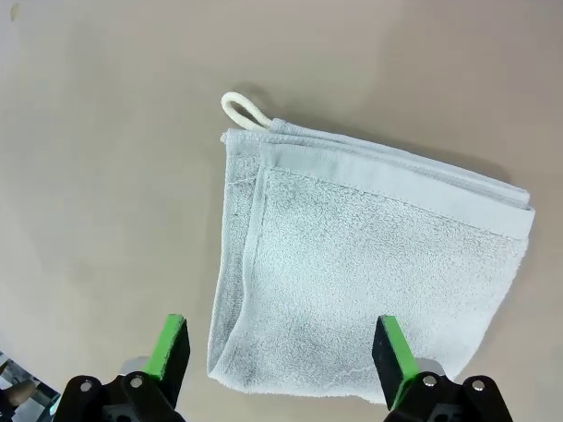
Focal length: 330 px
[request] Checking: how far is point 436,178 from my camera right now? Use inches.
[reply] 7 in.
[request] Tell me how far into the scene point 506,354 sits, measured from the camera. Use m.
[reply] 0.21 m.
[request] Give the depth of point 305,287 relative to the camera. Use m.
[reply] 0.20 m.
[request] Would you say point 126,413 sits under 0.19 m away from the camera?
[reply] Yes.
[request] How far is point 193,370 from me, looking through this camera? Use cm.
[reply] 28 cm.
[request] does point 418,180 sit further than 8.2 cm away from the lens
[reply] Yes.
